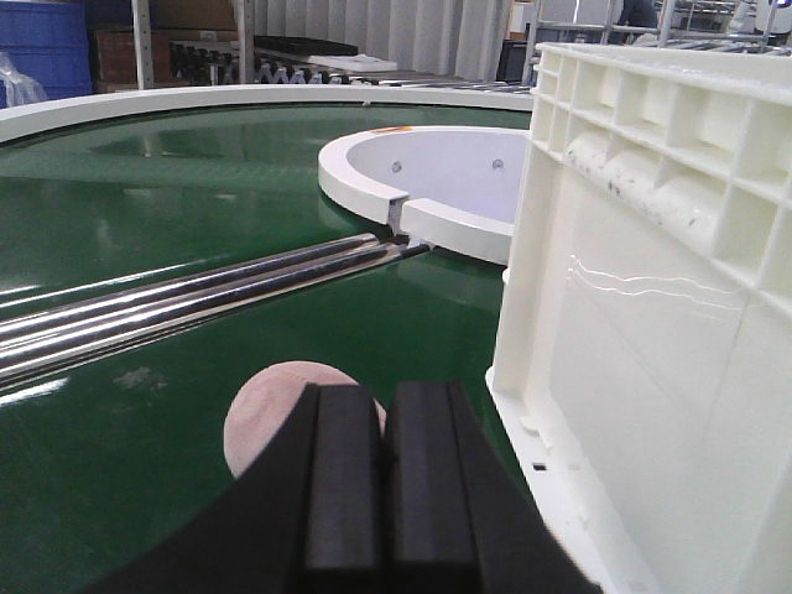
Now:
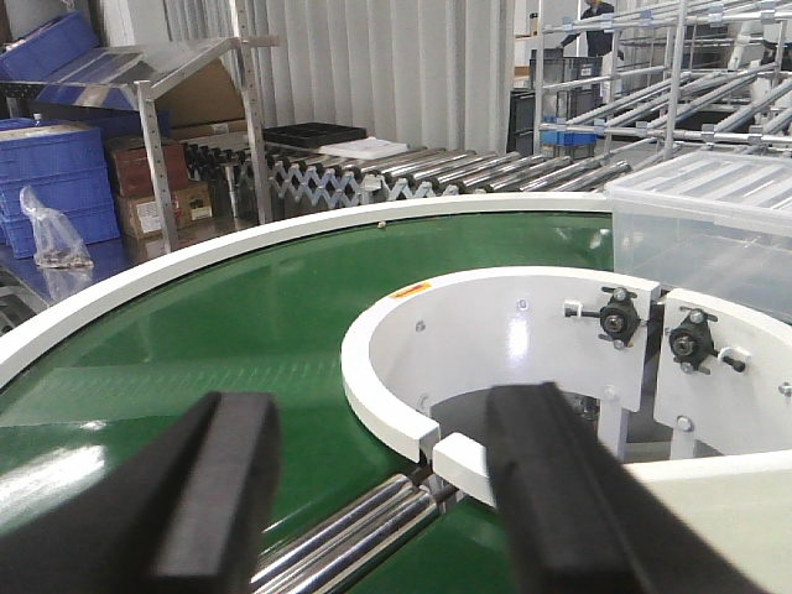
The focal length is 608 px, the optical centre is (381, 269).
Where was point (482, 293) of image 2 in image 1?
[460, 147]
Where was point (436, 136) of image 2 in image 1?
[426, 65]
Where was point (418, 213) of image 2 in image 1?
[404, 99]
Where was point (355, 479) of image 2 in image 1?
[324, 232]
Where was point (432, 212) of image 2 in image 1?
[418, 100]
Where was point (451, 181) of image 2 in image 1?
hidden
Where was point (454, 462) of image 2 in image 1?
[424, 212]
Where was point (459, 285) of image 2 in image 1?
[440, 134]
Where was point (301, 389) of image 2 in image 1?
[275, 182]
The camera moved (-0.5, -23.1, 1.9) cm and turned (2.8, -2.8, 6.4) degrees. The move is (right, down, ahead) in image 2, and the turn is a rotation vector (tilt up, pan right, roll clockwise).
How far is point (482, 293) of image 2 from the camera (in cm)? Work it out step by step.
Match in image 1: (460, 147)
Lens distortion: small
Corrected for the turn = (460, 147) rotated by (-2.8, 2.8, -6.4) degrees = (477, 167)
Shift in y = 167 - 293 = -126 px
Pixels from centre = 167 - 269 = -102 px
Depth = (focal length * move down - pixels from centre * move ahead) / shift = (608 * (-23.1) - (-102) * 1.9) / (-126) = (-14044.8 - (-193.8)) / (-126) = -13851 / (-126) = 109.9 cm
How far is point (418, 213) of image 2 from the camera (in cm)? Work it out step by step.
Match in image 1: (404, 99)
Lens distortion: small
Corrected for the turn = (404, 99) rotated by (-2.8, 2.8, -6.4) degrees = (416, 127)
Shift in y = 127 - 213 = -86 px
Pixels from centre = 127 - 269 = -142 px
Depth = (focal length * move down - pixels from centre * move ahead) / shift = (608 * (-23.1) - (-142) * 1.9) / (-86) = (-14044.8 - (-269.8)) / (-86) = -13775 / (-86) = 160.2 cm
